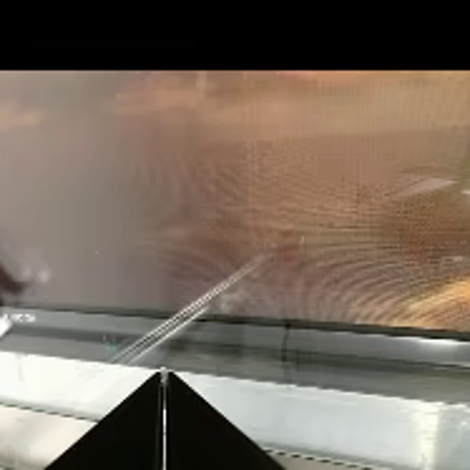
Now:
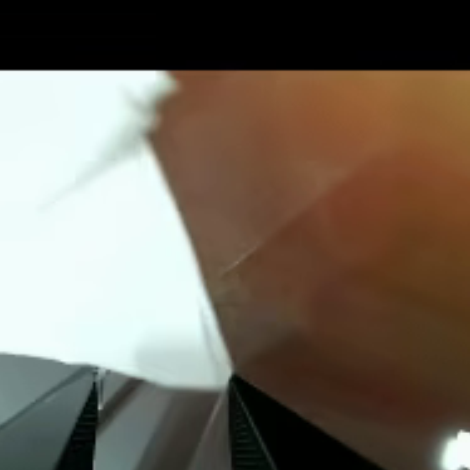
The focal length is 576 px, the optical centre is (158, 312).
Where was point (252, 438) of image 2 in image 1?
on the gripper
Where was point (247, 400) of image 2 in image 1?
on the gripper
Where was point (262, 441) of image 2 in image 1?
on the gripper
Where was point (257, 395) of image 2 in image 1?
on the gripper
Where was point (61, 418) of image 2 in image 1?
on the gripper
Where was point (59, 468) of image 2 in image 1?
on the gripper
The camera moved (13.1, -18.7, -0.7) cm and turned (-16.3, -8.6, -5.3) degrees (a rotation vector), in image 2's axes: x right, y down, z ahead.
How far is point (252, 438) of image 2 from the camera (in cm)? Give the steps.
Same point in image 1: it moves with the camera, so can't triangulate
Depth ~ 16.4 cm
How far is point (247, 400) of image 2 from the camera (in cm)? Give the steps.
Same point in image 1: it moves with the camera, so can't triangulate
Depth ~ 17.1 cm
